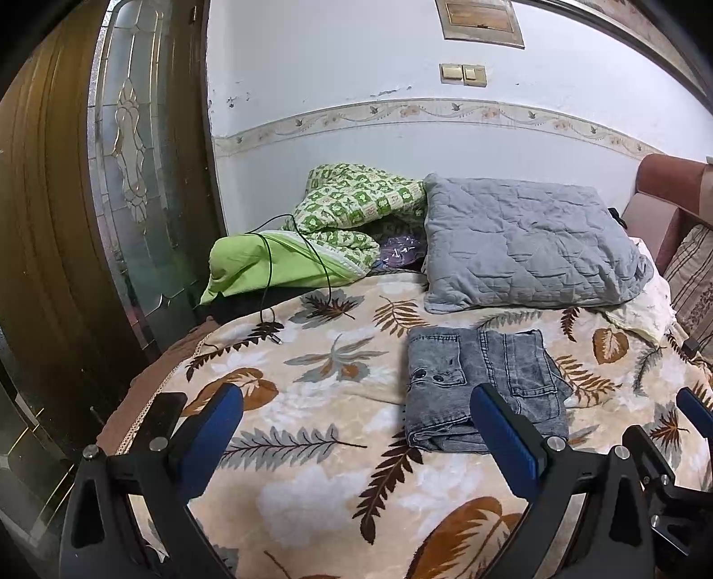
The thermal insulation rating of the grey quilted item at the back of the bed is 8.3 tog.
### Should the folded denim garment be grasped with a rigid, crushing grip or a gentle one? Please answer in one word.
Gentle

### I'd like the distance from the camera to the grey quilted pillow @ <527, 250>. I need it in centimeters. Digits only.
54.0

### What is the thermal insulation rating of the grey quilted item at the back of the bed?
The thermal insulation rating of the grey quilted item is 8.3 tog.

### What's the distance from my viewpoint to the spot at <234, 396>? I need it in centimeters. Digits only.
9.8

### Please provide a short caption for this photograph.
Robotic grippers reach over a bed that holds bedding and folded clothing.

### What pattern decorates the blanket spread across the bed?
Leaves in brown and grey

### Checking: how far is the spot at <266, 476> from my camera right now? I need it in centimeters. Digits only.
25.5

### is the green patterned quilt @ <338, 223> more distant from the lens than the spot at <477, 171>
no

